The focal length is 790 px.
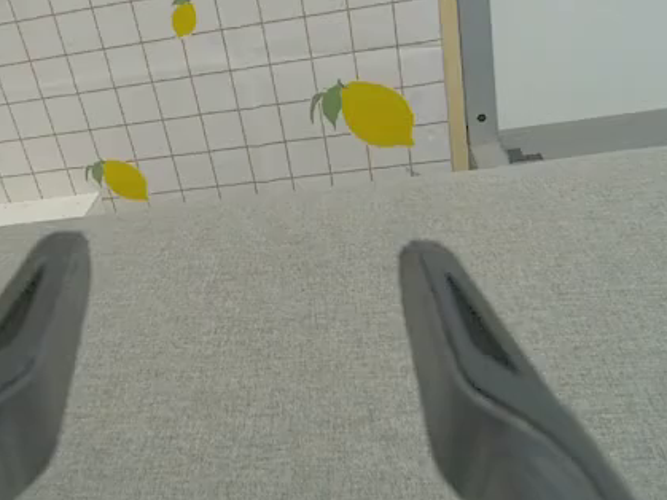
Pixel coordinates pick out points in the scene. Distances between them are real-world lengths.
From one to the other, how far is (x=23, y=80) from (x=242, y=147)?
11.21 inches

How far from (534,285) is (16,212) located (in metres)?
0.819

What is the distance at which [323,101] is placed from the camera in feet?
3.013

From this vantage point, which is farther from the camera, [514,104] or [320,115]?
[514,104]

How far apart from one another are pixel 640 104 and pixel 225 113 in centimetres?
55.8

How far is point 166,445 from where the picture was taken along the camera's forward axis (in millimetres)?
278

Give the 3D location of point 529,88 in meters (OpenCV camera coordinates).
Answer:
(0.260, -0.219, 1.090)

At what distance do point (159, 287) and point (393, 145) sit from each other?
0.611 metres

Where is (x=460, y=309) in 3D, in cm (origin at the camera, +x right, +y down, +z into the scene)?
(1.5, 0.7, 10.0)

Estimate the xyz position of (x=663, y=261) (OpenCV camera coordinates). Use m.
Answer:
(0.132, 0.004, 0.342)

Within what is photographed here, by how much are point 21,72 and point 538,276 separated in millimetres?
766

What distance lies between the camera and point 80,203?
973 mm

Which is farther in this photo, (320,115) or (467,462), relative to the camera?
(320,115)

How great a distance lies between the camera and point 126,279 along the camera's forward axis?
382 mm

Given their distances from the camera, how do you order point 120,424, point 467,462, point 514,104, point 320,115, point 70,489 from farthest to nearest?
point 514,104 > point 320,115 > point 120,424 > point 70,489 > point 467,462

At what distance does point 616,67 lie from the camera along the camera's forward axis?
1070mm

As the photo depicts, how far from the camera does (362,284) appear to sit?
1.155 ft

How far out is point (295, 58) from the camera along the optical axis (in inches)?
35.08

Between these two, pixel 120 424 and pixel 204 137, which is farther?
pixel 204 137

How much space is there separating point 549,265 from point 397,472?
0.130 metres

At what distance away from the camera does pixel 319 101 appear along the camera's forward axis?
3.012ft

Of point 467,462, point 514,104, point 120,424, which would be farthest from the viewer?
point 514,104

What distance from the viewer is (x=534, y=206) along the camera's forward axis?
1.303ft
